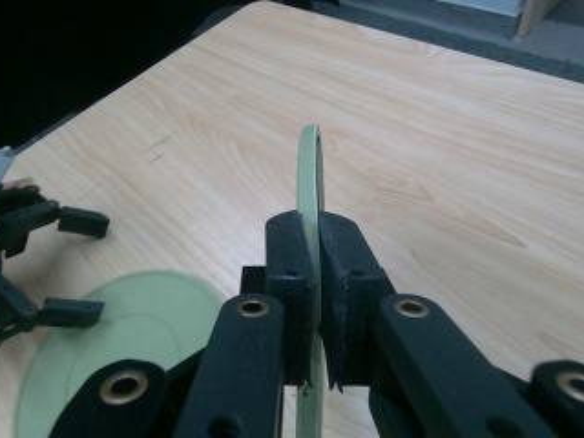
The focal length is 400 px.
<question>Quick one: pixel column 245, row 37 nearer the lens than pixel column 53, row 238?</question>
<answer>No.</answer>
<question>Distance of pixel column 225, row 219 relative to pixel column 123, row 130?</question>
<answer>204 mm.</answer>
<question>Pixel column 225, row 219 vs pixel column 364, row 402, which is nearer the lens?</question>
<answer>Pixel column 364, row 402.</answer>
<question>Seen from the camera, which is farther off, pixel column 123, row 130 or pixel column 15, row 302?</question>
<answer>Pixel column 123, row 130.</answer>
<question>What's the range from the camera to pixel column 411, row 177?</question>
<answer>335 mm.</answer>
